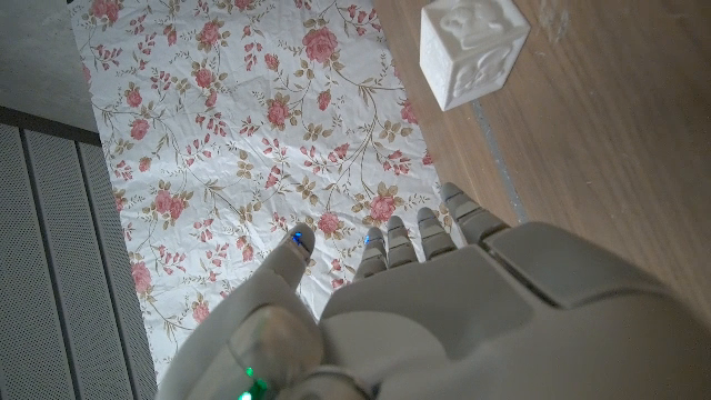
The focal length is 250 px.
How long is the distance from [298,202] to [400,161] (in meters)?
0.25

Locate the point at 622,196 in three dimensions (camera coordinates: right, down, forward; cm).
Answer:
(15.2, -0.5, 13.8)

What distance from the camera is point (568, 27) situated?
0.14m

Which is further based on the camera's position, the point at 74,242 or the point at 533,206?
the point at 74,242

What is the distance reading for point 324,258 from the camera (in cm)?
55.7

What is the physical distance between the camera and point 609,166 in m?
0.14

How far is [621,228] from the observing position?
14.5cm

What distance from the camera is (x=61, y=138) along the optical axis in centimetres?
120.8

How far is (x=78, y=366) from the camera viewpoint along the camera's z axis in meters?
1.03

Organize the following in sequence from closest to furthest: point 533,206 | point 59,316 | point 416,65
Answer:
point 533,206
point 416,65
point 59,316

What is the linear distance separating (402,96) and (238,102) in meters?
0.41

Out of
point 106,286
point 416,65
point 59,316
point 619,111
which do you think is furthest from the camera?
point 106,286

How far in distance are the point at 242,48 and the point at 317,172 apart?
1.176 ft

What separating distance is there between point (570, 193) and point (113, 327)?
1690 millimetres

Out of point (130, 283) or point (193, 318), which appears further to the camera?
point (130, 283)

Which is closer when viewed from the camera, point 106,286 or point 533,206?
point 533,206

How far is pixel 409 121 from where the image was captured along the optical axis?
0.54 m

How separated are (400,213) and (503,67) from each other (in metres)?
0.36

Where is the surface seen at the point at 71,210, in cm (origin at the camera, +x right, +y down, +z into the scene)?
(-130.4, 1.7, 115.8)

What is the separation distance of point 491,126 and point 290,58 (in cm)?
52.5

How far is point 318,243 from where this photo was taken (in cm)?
56.2

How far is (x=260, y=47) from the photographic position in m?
0.62

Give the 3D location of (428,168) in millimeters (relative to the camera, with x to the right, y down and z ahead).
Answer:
(166, -75, 525)
